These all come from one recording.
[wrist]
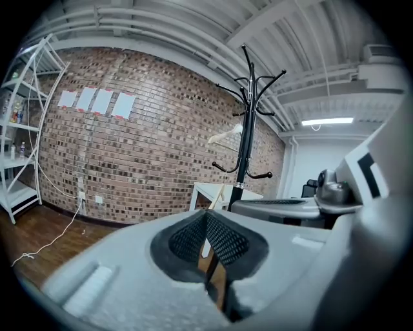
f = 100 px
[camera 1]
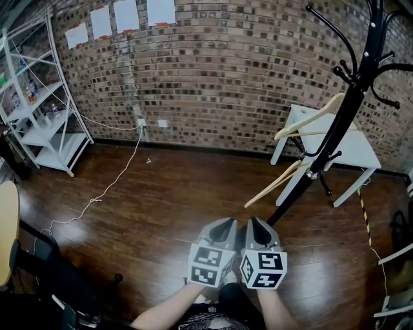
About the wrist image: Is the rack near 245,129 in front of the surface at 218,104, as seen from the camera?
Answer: yes
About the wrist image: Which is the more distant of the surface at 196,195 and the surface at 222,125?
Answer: surface at 222,125
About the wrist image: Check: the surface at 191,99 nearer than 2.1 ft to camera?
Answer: no
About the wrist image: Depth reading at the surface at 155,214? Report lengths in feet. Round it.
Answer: 3
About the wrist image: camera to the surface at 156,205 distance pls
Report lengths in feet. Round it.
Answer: 4
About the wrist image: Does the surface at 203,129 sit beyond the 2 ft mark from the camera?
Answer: yes
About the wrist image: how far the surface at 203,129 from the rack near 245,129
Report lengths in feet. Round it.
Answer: 3
